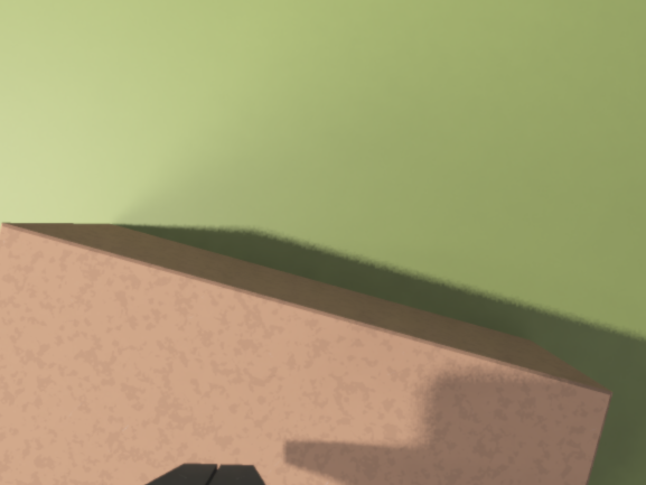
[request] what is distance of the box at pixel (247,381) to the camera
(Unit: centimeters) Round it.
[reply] 19 centimeters.
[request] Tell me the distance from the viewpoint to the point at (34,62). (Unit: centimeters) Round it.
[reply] 28 centimeters.
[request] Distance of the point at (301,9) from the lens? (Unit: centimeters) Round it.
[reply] 28 centimeters.
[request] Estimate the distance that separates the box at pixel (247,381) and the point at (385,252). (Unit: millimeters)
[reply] 101 millimeters.
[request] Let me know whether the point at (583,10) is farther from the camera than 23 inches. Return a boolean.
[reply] False
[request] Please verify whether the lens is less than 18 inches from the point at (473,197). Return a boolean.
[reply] True
